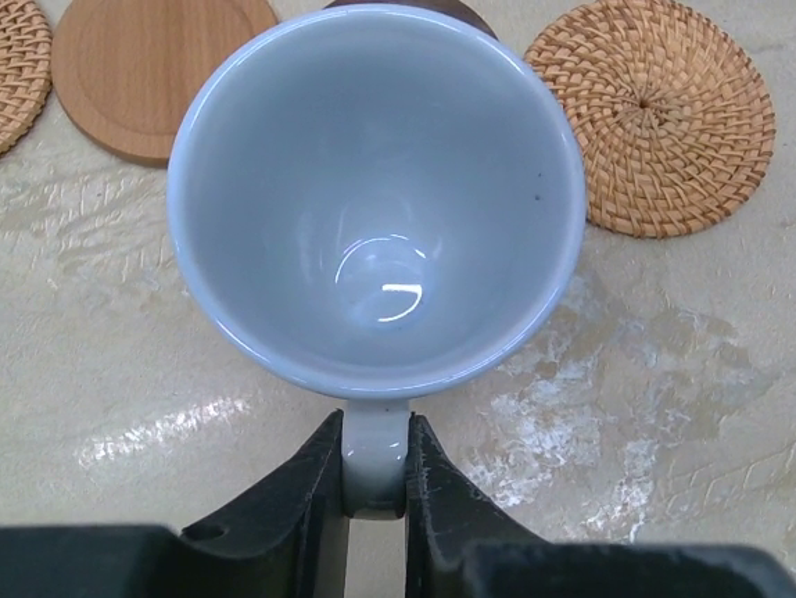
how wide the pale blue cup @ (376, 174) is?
approx. 3.3 inches
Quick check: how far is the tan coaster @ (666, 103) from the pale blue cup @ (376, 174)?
approx. 5.7 inches
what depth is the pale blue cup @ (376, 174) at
approx. 5.8 inches
